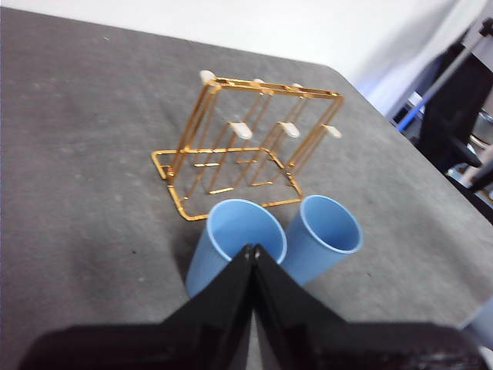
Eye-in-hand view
Q1. right shift needed to reach the blue cup at [239, 223]?
A1. No.

Q2. How far away along the pointing direction is the blue cup at [239, 223] from the gripper fingertips?
A2. About 8.8 inches.

